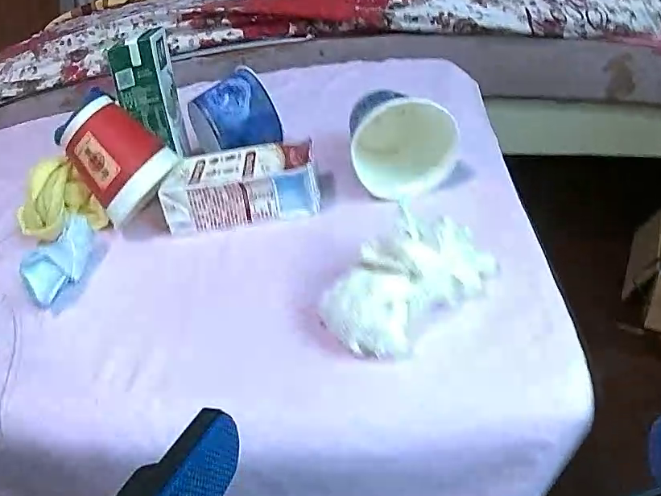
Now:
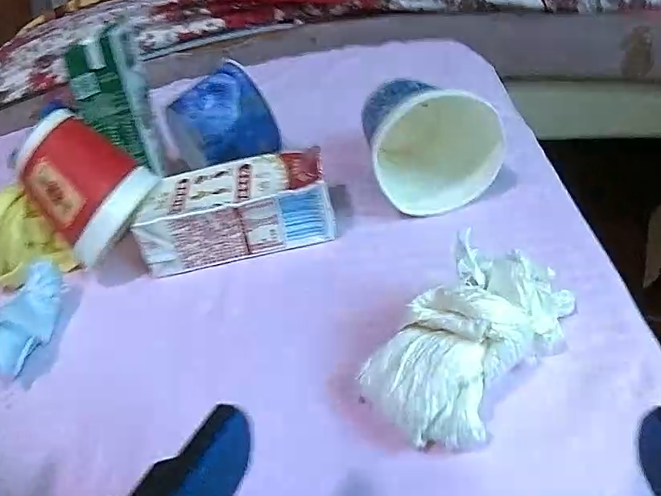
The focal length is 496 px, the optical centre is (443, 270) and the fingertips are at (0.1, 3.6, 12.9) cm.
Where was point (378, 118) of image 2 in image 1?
[359, 120]
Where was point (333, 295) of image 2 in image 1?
[310, 253]
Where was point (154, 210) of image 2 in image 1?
[175, 182]
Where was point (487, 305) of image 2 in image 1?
[415, 250]
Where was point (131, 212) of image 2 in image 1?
[156, 182]
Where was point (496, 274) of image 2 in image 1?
[429, 233]
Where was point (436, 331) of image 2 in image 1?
[375, 268]
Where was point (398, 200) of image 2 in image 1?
[371, 185]
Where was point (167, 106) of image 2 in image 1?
[190, 101]
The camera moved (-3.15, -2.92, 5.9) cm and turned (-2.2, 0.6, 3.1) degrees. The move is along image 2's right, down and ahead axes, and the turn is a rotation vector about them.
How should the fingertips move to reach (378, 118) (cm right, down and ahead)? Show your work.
Match in image 1: (359, 120)
Lens distortion: too large to triangulate
Depth ~ 26.1 cm
Right of the camera ~ -3.5 cm
Down from the camera ~ -8.3 cm
Offset = (right, down, depth) - fingertips = (-3.5, -8.3, 26.1) - (0.1, 3.6, 12.9) = (-3.6, -11.9, 13.2) cm
Would closing now pinch that exact spot? no
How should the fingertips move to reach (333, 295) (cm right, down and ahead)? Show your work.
Match in image 1: (310, 253)
Lens distortion: small
With the camera's turn undone = (310, 253) rotated by (2.2, -0.6, -3.1) degrees = (303, 241)
Disparity in y = 241 - 295 = -54 px
Pixels from centre = 241 - 270 = -29 px
Depth = (focal length * move down - pixels from centre * move ahead) / disparity = (496 * (-2.92) - (-29) * 5.9) / (-54) = (-1448.32 - (-171.1)) / (-54) = -1277.22 / (-54) = 23.7 cm
Right of the camera = (x - centre x) * depth / focal length = (333 - 443) * 23.7 / 496 = -5.3 cm
Down from the camera = (y - centre y) * depth / focal length = (295 - 270) * 23.7 / 496 = 1.2 cm
Offset = (right, down, depth) - fingertips = (-5.3, 1.2, 23.7) - (0.1, 3.6, 12.9) = (-5.4, -2.4, 10.8) cm
Would closing now pinch that exact spot? no
